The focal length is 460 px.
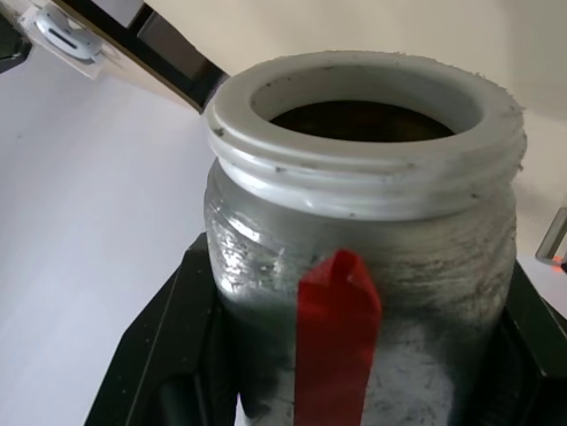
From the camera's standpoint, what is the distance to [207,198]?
0.07 m

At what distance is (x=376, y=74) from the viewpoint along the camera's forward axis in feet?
0.22

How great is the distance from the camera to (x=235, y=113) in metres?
0.06

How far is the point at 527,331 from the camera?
0.06 m

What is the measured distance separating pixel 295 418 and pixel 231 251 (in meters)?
0.03

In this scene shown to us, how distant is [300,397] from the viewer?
2.51 inches

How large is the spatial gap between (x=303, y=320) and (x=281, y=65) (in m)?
0.04

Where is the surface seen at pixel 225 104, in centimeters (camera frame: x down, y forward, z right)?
(-1.5, 6.4, -0.8)

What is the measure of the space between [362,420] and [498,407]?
0.02m

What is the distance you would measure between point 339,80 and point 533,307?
0.04 meters

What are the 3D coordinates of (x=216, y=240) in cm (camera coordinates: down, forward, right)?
(0.4, 6.5, -0.9)

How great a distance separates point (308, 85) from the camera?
6.9 cm

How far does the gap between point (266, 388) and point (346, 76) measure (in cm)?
4.9

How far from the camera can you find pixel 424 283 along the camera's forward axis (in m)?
0.06

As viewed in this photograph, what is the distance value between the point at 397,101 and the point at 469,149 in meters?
0.02

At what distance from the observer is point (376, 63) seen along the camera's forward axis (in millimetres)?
68

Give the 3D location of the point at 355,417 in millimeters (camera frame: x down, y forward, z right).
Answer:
(29, 64, 10)

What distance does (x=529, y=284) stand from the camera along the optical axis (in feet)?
0.23
